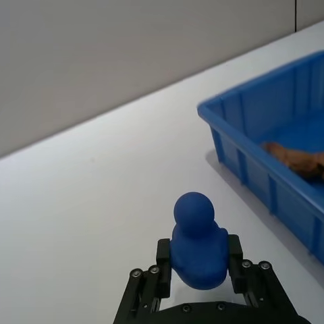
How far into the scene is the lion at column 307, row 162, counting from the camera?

226 mm

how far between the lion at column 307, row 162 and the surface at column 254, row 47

415 mm

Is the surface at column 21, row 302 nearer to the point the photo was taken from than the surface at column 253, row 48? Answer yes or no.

yes

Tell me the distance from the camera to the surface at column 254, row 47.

552 mm

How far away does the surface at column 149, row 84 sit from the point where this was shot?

515 mm

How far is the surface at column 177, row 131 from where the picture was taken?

380 mm

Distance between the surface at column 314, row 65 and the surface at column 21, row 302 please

373 mm

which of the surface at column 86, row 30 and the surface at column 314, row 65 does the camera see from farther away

the surface at column 86, row 30

